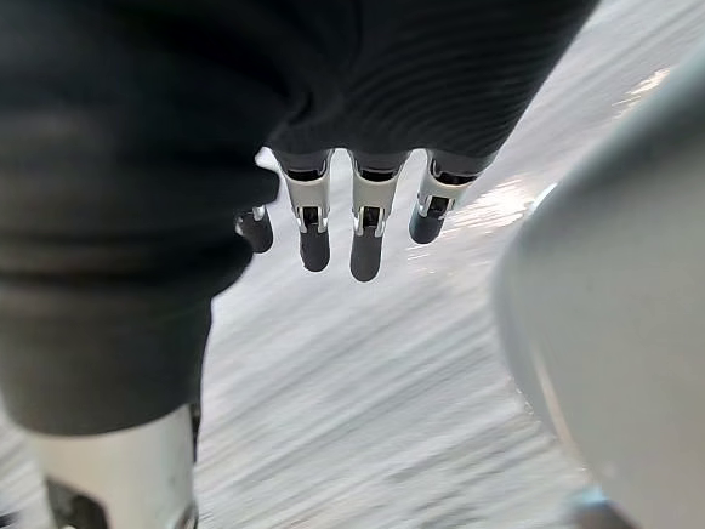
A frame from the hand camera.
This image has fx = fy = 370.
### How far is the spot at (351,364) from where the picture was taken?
59 centimetres.

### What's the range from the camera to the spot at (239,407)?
66 centimetres.

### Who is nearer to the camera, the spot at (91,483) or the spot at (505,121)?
The spot at (91,483).

